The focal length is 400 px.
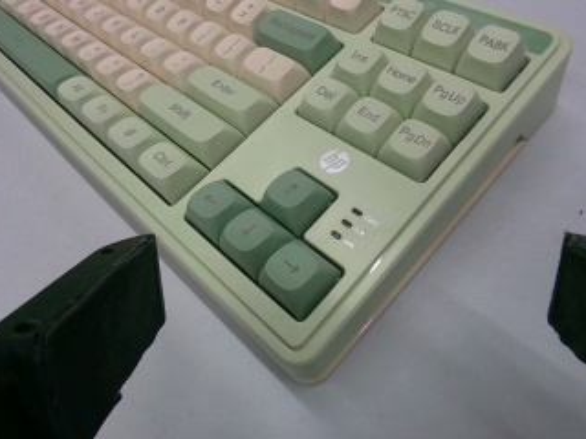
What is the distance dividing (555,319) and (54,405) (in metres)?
0.093

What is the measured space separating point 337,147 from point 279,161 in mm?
21

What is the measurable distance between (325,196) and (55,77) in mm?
148

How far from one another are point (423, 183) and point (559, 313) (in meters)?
0.055

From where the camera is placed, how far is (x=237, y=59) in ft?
0.547

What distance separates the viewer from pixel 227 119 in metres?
0.154

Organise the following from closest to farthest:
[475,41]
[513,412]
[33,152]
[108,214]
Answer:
[513,412] < [475,41] < [108,214] < [33,152]

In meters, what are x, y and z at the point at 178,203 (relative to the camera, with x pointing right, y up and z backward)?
(-0.040, 0.005, -0.142)

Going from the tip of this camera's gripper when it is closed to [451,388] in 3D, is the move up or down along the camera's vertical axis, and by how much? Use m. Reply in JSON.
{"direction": "down", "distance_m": 0.044}

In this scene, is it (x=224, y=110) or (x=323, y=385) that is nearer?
(x=323, y=385)

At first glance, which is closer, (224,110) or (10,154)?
(224,110)

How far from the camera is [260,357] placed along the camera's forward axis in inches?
5.12

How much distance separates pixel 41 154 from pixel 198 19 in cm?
10.4

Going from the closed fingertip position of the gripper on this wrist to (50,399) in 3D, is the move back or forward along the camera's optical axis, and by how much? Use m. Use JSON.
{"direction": "back", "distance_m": 0.052}

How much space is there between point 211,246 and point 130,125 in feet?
0.220

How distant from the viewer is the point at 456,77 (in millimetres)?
133

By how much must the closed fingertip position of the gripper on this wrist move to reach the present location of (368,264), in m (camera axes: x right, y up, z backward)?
(0.006, -0.006, -0.002)

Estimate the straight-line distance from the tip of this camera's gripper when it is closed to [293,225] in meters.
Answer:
0.020

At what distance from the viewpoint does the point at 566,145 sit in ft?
0.497

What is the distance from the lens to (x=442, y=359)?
0.120 m

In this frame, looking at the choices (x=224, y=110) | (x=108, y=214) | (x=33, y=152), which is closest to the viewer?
(x=224, y=110)

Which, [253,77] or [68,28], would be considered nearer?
[253,77]

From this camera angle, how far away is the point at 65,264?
0.166 meters

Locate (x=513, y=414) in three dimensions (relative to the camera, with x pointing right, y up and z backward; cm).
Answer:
(6.3, -5.6, -10.9)

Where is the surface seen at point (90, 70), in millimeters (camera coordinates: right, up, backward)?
(-93, 69, -189)

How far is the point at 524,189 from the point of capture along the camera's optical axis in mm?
145

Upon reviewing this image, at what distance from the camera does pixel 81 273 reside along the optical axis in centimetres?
7.4
